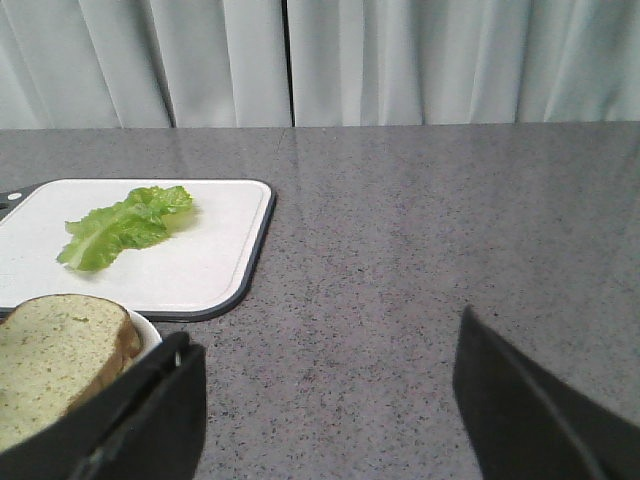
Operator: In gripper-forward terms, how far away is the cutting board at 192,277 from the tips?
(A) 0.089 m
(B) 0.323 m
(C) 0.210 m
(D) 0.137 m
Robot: (B) 0.323 m
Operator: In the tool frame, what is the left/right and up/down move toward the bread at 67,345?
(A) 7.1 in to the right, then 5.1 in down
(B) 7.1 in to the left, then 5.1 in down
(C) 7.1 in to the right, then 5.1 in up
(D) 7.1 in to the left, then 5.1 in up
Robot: (B) 7.1 in to the left, then 5.1 in down
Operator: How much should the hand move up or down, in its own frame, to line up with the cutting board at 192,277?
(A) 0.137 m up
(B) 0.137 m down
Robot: (B) 0.137 m down
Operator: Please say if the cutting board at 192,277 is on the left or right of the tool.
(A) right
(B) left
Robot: (B) left
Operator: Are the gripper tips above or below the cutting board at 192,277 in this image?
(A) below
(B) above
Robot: (A) below
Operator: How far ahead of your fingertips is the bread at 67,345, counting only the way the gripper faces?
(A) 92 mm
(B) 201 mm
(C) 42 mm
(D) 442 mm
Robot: (B) 201 mm
